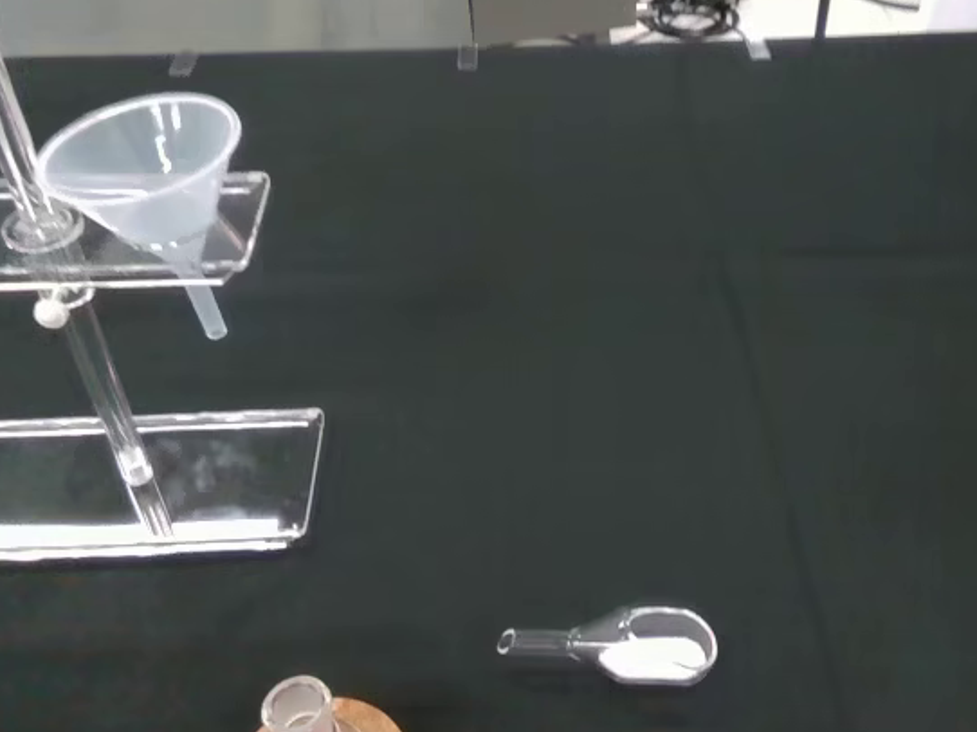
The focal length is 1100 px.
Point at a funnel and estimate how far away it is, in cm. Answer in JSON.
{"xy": [141, 164], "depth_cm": 50.8}
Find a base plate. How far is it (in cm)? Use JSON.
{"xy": [233, 471], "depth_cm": 63.6}
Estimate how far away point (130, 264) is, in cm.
49.1
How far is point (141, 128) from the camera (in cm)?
50.6
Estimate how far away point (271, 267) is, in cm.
78.3
